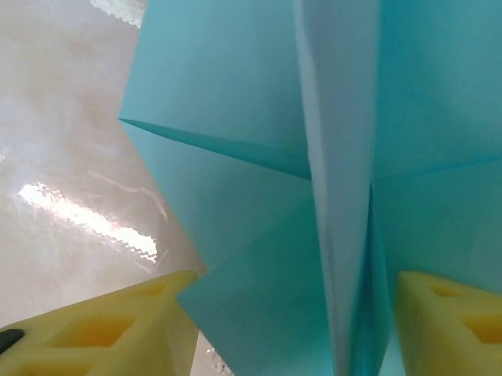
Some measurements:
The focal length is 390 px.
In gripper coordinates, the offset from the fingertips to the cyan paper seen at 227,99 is 1.6 centimetres left, 4.2 centimetres up and 1.6 centimetres forward.
